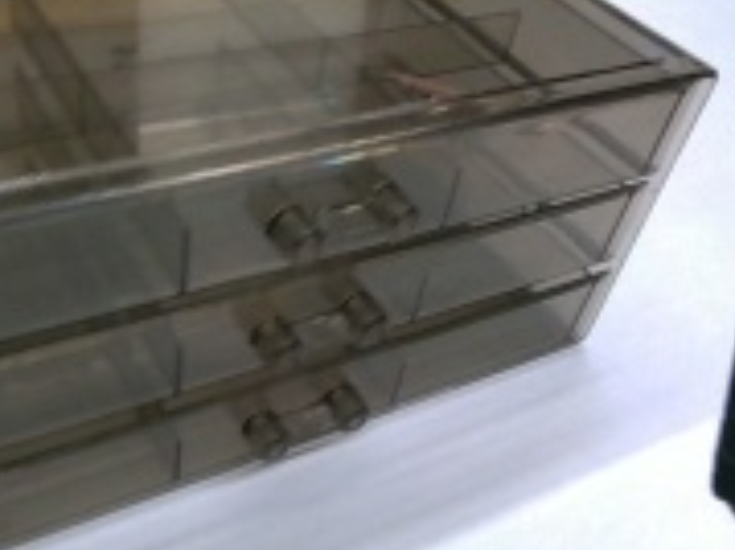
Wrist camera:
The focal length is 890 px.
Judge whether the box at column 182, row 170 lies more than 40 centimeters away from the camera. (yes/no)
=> No
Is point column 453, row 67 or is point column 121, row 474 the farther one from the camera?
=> Point column 453, row 67
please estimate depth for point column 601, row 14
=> 26.6 centimeters
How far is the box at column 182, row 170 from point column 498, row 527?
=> 14.0 centimeters
